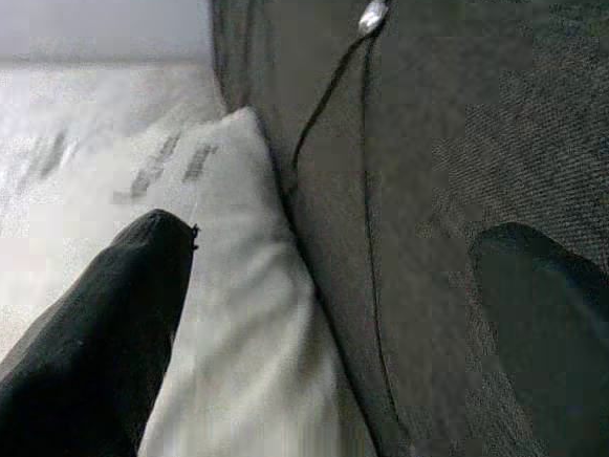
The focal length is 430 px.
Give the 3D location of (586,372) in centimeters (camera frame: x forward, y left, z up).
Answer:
(6.6, -4.3, -2.2)

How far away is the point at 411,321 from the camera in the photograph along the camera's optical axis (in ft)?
0.679

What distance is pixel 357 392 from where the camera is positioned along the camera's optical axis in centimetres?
26.9

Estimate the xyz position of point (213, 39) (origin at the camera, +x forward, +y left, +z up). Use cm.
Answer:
(111.0, 24.0, 49.6)

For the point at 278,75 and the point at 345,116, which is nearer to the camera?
the point at 345,116

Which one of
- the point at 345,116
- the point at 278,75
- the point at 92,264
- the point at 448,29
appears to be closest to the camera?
the point at 92,264

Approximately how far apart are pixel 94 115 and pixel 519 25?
95.2 centimetres

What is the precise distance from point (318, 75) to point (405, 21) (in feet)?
0.407

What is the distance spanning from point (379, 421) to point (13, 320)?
23.1cm

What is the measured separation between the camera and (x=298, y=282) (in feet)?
1.079

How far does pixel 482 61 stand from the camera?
0.479 ft

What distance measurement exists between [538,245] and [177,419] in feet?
0.637

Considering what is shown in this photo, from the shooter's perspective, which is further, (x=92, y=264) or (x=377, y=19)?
(x=377, y=19)

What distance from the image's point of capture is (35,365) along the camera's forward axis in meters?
0.055

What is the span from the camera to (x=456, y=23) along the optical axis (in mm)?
157

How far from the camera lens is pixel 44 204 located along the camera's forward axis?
1.260 ft

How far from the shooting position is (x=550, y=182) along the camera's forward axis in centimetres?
12.3

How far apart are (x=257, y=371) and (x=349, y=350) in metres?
0.068

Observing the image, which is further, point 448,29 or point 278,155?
point 278,155

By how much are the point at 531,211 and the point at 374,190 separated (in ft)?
0.360

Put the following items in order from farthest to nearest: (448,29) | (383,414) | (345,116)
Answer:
(345,116), (383,414), (448,29)

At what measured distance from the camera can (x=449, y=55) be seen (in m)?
0.163

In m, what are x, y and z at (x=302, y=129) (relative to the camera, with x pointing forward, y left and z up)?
(0.363, 0.002, 0.084)
